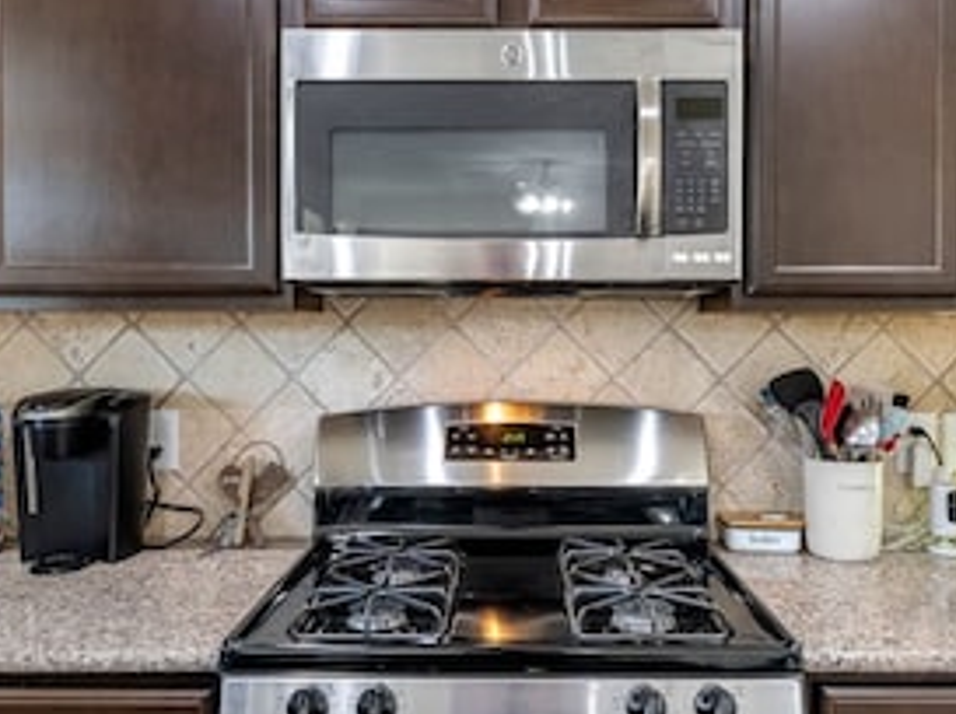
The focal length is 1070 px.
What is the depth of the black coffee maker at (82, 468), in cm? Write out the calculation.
Opposite edges: (79, 387), (79, 569)
Real size ≈ 34.1 cm
Size in the image = 569 − 387 = 182 px
Depth = focal length × real size / size in the image = 1070 × 34.1 / 182 = 200.5 cm
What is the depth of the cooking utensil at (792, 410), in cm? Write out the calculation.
Opposite edges: (804, 365), (804, 453)
Real size ≈ 17.7 cm
Size in the image = 453 − 365 = 88 px
Depth = focal length × real size / size in the image = 1070 × 17.7 / 88 = 215.2 cm
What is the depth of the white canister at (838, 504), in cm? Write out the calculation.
Opposite edges: (843, 460), (843, 563)
Real size ≈ 19.9 cm
Size in the image = 563 − 460 = 103 px
Depth = focal length × real size / size in the image = 1070 × 19.9 / 103 = 206.7 cm
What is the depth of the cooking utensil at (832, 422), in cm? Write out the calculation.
Opposite edges: (839, 378), (827, 456)
Real size ≈ 15.5 cm
Size in the image = √((839 − 827)² + (456 − 378)²) = 79 px
Depth = focal length × real size / size in the image = 1070 × 15.5 / 79 = 209.9 cm
